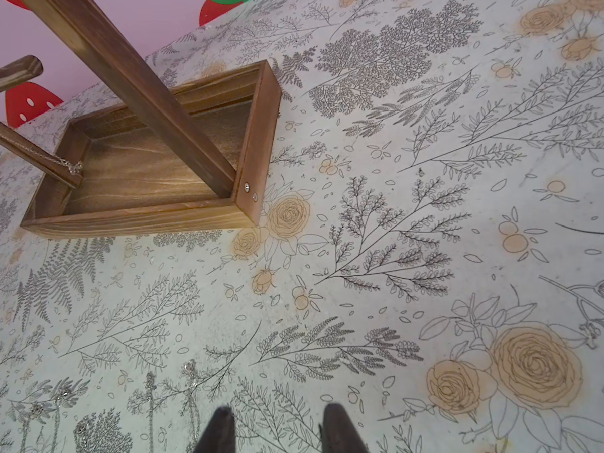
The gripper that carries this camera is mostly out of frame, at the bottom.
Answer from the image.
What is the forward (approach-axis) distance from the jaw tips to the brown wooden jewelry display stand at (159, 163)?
Approximately 0.285 m.
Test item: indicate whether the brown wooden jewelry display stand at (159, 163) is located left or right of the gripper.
Left for the brown wooden jewelry display stand at (159, 163).
